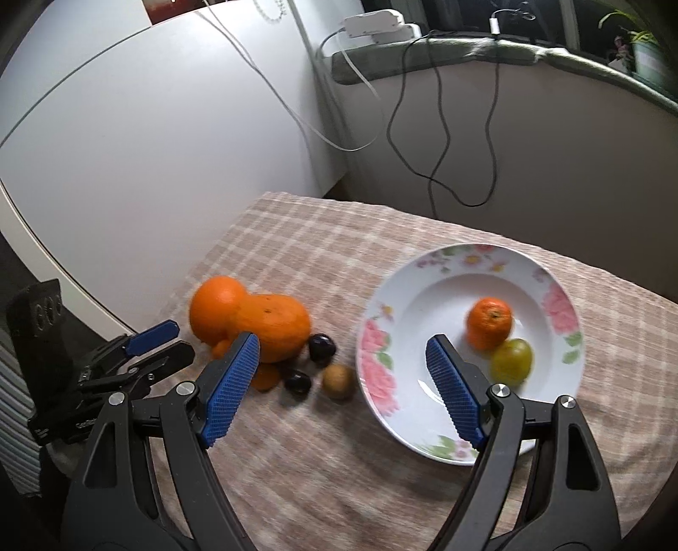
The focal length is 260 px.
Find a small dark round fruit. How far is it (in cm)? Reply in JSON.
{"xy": [321, 347], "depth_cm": 20.8}
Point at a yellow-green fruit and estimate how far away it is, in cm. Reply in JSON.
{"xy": [512, 360], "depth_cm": 14.1}
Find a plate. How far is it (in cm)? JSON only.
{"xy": [427, 299], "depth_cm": 21.3}
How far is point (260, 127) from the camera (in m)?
0.429
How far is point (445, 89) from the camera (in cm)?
35.5
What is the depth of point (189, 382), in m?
0.072
